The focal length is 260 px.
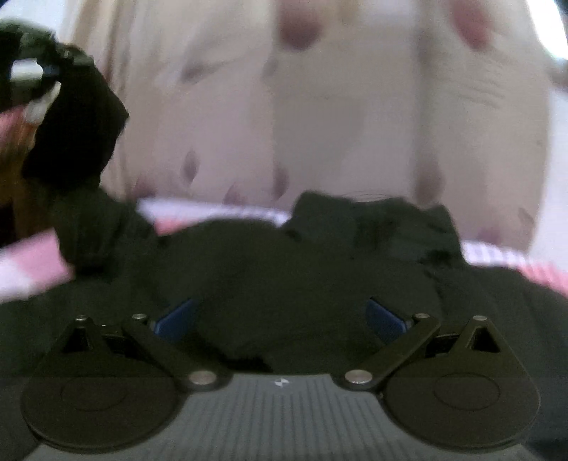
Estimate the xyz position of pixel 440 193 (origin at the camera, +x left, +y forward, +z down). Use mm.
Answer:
(-227, 337, -66)

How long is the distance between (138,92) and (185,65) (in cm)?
16.4

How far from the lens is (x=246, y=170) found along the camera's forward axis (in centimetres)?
44.0

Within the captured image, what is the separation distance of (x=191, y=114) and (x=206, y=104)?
0.139 ft

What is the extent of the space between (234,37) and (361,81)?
0.240 meters

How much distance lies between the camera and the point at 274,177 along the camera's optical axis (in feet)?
1.371

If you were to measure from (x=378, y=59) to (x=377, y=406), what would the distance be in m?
0.389

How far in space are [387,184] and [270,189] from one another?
18.6 centimetres

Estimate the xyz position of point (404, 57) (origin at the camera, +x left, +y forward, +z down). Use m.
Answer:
(-0.165, 0.275, -0.250)

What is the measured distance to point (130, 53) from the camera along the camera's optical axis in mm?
463

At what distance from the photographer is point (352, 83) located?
313mm

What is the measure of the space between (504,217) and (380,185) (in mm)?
218

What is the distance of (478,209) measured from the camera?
324 millimetres

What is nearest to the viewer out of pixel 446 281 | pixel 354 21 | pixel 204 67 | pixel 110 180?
pixel 446 281

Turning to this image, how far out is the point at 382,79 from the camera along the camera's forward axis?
0.977 feet

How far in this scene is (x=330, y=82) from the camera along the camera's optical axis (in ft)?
1.063

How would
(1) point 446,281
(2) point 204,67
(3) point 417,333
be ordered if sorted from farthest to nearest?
(2) point 204,67
(1) point 446,281
(3) point 417,333

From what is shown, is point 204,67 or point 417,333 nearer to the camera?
point 417,333

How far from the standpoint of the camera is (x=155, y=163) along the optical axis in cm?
52.5

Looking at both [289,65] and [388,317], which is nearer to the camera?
[388,317]

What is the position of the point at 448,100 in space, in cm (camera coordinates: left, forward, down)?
(-22.5, 27.8, -19.1)

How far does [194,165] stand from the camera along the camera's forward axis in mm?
489

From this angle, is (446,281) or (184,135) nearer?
(446,281)
